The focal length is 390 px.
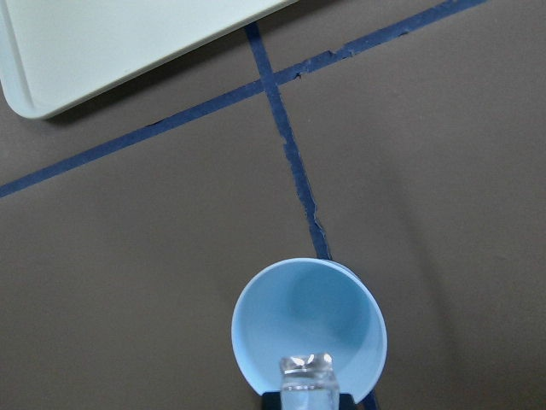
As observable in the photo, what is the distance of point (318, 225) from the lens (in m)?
0.28

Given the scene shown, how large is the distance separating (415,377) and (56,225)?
0.972 ft

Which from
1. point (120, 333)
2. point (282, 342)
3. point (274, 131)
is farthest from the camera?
point (120, 333)

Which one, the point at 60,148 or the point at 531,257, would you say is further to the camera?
the point at 60,148

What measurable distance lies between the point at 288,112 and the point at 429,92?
0.10 m

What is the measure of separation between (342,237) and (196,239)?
108 mm

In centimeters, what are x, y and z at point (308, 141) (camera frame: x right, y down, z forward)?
(2.4, -4.4, 27.9)

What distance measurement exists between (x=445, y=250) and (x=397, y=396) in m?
0.10

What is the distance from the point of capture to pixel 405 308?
0.855ft

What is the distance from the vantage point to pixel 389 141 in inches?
10.49

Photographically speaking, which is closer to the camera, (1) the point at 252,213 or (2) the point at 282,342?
(2) the point at 282,342

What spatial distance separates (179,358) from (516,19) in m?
0.33

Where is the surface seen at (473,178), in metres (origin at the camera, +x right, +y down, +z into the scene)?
(0.129, -0.016, 0.254)

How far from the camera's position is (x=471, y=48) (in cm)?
25.6

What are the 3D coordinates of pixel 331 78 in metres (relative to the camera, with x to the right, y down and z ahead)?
(0.040, -0.088, 0.277)

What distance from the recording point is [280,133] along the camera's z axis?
0.932 ft

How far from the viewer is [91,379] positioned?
31.4 cm

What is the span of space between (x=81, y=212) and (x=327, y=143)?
20.5 centimetres

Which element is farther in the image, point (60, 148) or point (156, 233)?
point (60, 148)

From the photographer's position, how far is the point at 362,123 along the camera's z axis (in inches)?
10.67

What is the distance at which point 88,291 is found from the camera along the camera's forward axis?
0.32 meters

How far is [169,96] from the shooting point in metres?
0.30

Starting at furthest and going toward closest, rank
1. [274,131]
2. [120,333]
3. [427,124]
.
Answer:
[120,333]
[274,131]
[427,124]
